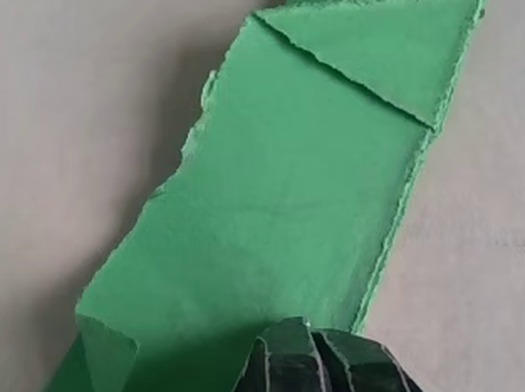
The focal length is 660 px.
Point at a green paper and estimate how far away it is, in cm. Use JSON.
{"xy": [275, 220], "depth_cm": 11.4}
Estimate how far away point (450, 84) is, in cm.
12.6
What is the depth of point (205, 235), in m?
0.112
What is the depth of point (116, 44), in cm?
12.5
